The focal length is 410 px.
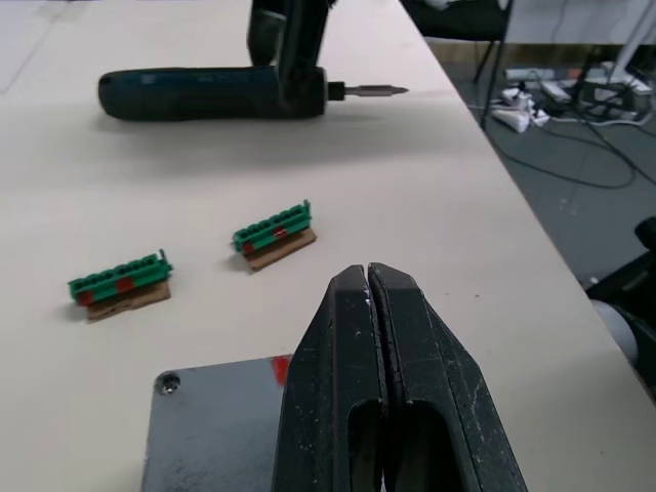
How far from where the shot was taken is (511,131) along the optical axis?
136.6cm

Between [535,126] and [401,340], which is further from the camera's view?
[535,126]

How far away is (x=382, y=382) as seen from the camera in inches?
2.41

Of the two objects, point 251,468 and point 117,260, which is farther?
point 117,260

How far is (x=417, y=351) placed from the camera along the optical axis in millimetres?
65

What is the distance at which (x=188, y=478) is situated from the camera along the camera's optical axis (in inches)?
4.02

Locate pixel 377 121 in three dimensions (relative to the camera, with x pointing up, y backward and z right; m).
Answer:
(0.094, -0.303, 0.037)

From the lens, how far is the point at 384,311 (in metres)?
0.07

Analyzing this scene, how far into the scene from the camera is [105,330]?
0.618ft

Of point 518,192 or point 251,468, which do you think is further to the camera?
point 518,192

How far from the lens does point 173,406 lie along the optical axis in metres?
0.11

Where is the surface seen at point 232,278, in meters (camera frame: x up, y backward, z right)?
(-0.017, -0.210, -0.051)

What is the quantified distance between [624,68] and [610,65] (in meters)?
0.05

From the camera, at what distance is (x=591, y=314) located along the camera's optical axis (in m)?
0.20

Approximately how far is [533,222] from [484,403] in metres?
0.21

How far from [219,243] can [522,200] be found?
188 millimetres

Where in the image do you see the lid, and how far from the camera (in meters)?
(210, 426), 0.111 meters

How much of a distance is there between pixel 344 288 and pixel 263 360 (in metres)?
0.06
